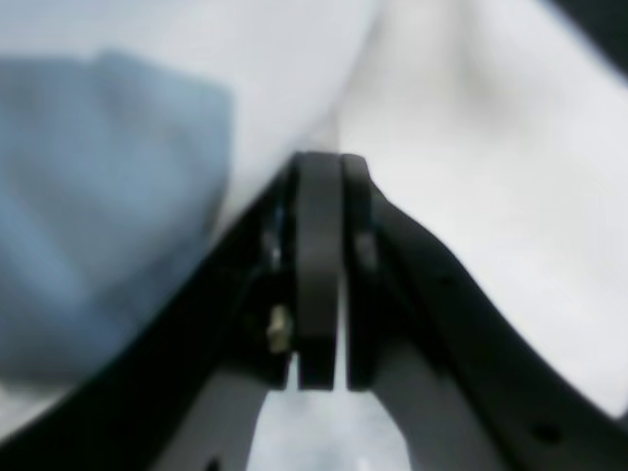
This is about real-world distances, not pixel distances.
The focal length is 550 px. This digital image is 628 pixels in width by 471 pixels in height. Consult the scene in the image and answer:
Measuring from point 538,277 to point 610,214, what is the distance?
0.099ft

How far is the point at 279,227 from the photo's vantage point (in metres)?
0.095

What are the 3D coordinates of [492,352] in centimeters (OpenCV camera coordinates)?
(2.2, 1.5, 6.7)

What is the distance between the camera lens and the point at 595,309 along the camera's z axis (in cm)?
17.9

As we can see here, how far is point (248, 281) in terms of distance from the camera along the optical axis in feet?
0.266

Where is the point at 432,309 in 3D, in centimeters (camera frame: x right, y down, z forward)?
(1.6, 1.0, 7.4)

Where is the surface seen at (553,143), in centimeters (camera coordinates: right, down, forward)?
(7.1, -2.7, 15.9)

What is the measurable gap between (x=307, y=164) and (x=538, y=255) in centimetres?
10.0

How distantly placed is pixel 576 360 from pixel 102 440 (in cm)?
17.0

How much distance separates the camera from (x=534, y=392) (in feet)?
0.202

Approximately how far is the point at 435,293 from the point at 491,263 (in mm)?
98

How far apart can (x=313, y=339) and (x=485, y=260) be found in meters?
0.094

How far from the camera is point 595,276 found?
0.176 m

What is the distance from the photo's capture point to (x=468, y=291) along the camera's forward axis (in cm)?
7.8

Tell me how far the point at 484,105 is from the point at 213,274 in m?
0.104

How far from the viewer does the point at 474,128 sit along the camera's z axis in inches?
6.13

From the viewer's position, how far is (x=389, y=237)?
89 mm

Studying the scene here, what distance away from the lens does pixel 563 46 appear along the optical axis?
0.159 m
